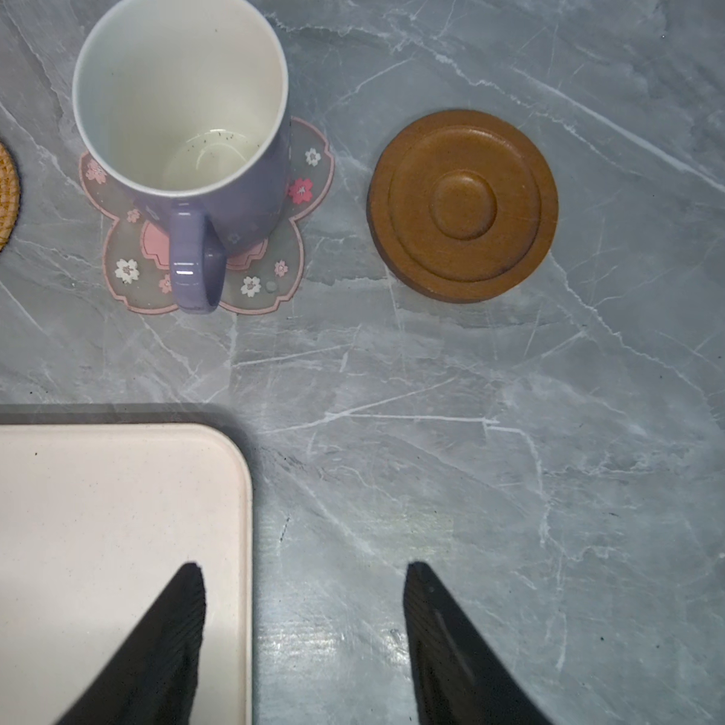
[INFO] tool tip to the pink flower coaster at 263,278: 17.7 cm
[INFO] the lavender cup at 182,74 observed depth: 20.6 cm
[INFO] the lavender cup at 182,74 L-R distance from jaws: 5.8 cm to the left
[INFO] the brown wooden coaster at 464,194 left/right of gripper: right
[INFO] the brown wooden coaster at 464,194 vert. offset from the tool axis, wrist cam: 5.6 cm up
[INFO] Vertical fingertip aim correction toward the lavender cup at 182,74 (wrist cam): up
